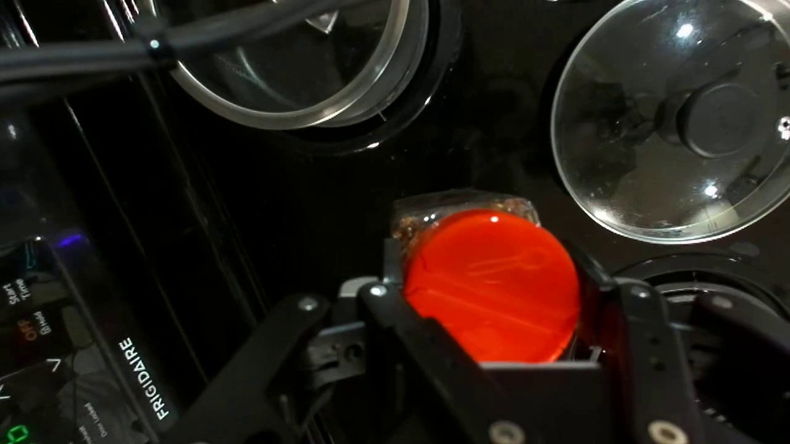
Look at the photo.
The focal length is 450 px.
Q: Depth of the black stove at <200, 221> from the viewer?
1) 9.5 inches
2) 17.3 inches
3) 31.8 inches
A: 2
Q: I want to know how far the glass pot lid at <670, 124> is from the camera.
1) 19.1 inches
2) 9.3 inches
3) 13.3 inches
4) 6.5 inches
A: 3
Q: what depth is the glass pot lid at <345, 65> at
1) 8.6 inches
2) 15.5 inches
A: 2
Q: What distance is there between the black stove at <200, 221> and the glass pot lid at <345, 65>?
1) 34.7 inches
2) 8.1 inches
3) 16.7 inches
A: 2
